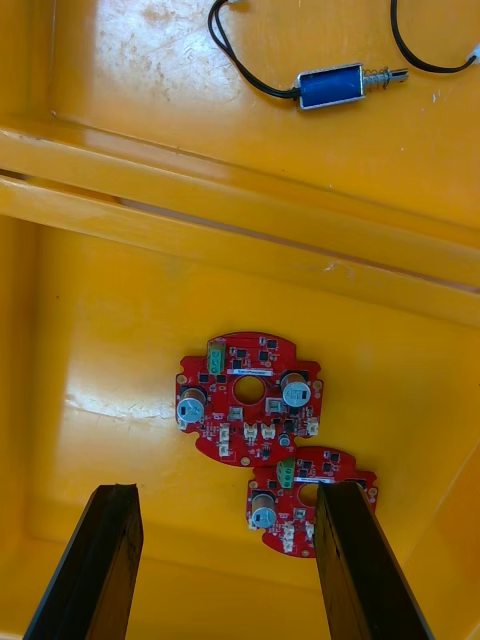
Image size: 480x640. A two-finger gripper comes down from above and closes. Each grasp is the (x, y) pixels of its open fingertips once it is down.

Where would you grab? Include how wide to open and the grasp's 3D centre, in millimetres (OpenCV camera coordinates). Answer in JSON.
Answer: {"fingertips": [[318, 135], [324, 41]], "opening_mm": 40, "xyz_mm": [44, -106, 187]}

